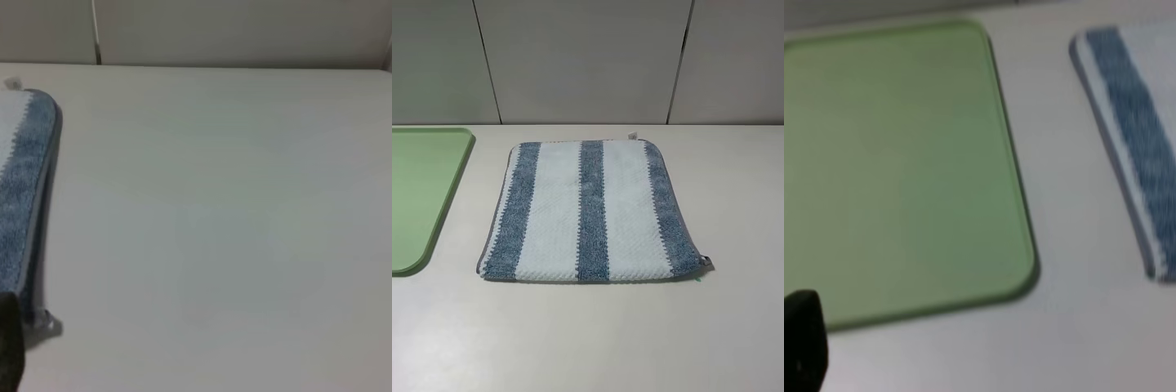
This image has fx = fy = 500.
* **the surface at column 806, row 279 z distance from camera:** 43.3 centimeters
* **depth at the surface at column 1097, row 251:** 42.7 centimeters
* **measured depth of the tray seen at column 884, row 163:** 49.8 centimeters
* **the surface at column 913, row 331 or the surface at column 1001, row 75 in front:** The surface at column 913, row 331
